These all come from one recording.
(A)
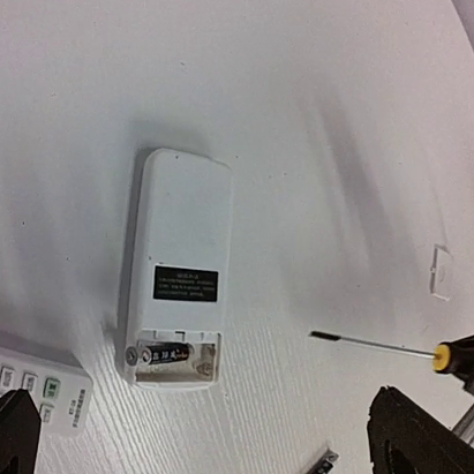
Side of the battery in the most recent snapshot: left.
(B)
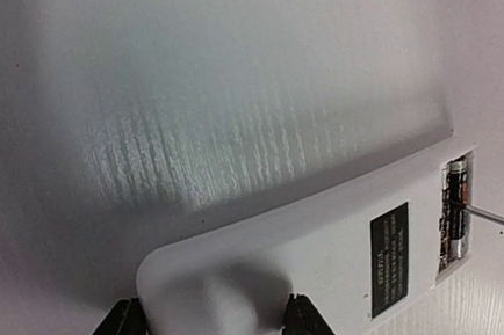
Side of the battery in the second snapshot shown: right.
